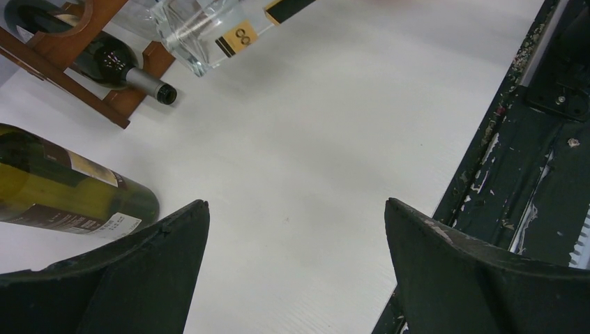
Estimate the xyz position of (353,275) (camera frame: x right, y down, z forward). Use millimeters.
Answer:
(65, 121, 334)

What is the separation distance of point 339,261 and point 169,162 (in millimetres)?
263

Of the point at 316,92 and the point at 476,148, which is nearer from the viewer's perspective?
the point at 476,148

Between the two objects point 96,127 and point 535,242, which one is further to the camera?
point 96,127

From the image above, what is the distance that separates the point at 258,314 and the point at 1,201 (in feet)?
0.821

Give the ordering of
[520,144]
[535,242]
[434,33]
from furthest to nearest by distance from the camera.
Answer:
[434,33]
[520,144]
[535,242]

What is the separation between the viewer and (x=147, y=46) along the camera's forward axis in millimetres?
458

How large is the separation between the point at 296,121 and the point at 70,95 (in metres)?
0.379

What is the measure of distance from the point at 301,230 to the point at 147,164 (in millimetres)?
238

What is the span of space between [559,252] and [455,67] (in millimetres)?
250

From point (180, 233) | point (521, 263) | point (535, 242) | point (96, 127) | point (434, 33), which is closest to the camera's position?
point (521, 263)

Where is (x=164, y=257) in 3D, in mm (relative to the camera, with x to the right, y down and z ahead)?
(-43, 30, 100)

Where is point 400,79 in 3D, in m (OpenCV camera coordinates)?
(0.144, -0.119, 0.409)

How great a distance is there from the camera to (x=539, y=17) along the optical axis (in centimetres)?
41.1

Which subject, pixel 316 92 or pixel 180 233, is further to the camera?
pixel 316 92

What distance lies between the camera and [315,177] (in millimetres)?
380

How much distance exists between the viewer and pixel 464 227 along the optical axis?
13.07 inches

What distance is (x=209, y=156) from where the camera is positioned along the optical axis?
413 millimetres

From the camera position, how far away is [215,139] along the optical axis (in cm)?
42.1

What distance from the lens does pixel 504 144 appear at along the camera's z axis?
35.6cm

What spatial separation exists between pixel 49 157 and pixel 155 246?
0.225 meters

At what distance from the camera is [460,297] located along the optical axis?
0.256ft

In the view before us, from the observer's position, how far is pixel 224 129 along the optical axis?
1.393 ft
